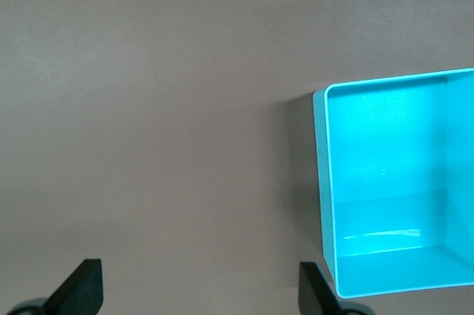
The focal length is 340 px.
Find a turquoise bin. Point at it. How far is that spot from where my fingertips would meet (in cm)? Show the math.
Where the fingertips would meet: at (203, 267), depth ≈ 16.4 cm
Turquoise bin: at (407, 144), depth ≈ 56.6 cm
Forward = object depth − fingertip depth = 56.6 − 16.4 = 40.2 cm
Right of the fingertips ≈ 32.0 cm
Down from the fingertips ≈ -6.1 cm
Total distance = √(forward² + right² + down²) = √(40.2² + 32.0² + (-6.1)²) = 51.7 cm
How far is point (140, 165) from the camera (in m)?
0.569
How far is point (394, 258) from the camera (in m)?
0.580
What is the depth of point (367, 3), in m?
0.525
